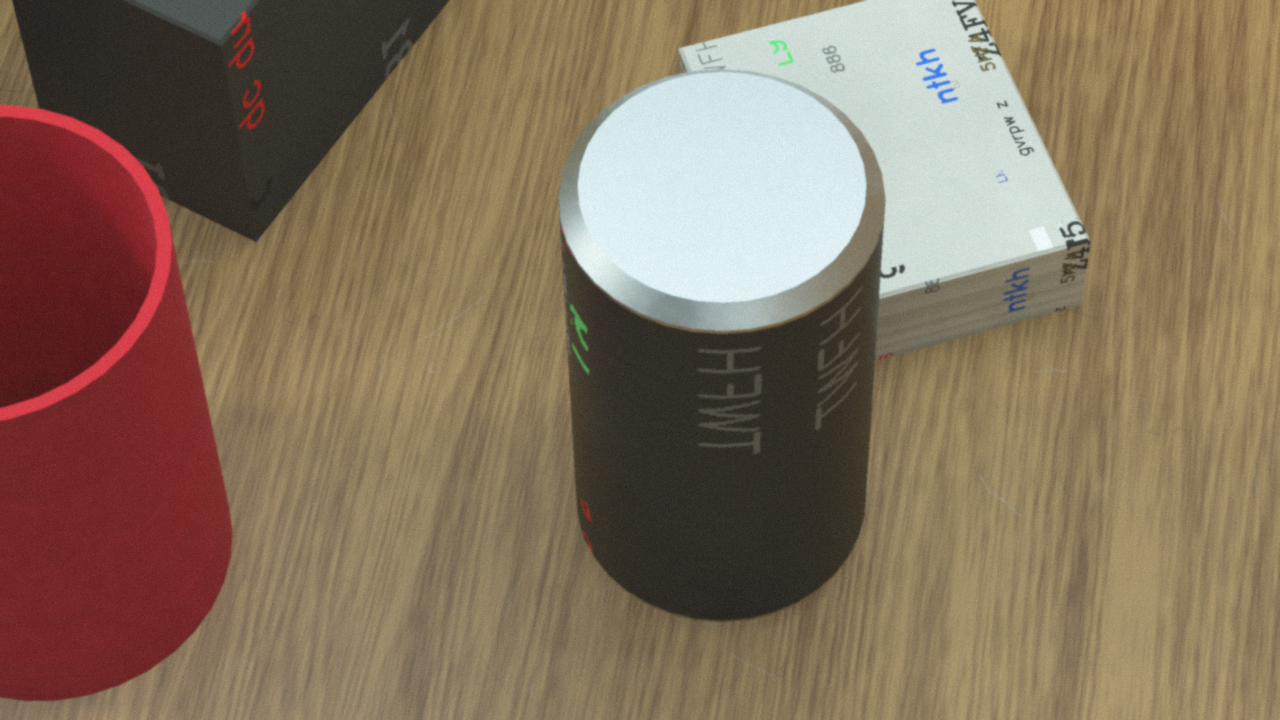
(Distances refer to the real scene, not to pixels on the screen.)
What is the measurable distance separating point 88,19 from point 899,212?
19.3 cm

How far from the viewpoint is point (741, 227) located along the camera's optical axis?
2.351ft

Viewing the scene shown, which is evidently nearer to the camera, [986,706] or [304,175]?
[986,706]

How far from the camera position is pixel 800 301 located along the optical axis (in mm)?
709

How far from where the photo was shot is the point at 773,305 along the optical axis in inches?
27.85

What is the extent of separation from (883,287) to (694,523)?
8.8 centimetres

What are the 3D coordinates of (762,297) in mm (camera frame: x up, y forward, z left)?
(12, 707, -24)

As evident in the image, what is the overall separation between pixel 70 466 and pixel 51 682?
0.082 meters

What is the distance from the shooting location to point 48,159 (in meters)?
0.759

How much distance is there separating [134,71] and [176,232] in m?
0.050

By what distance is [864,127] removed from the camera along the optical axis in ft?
2.790

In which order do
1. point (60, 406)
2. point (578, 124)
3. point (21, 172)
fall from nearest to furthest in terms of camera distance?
point (60, 406) → point (21, 172) → point (578, 124)

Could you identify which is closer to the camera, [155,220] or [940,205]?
[155,220]

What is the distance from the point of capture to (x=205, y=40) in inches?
31.78

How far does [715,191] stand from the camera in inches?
28.41

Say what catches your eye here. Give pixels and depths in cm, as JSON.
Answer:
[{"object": "can", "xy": [721, 339], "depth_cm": 71.0}]

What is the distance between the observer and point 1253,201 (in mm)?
870

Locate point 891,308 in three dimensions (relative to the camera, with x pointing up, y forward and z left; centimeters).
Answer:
(1.2, 82.8, -5.8)
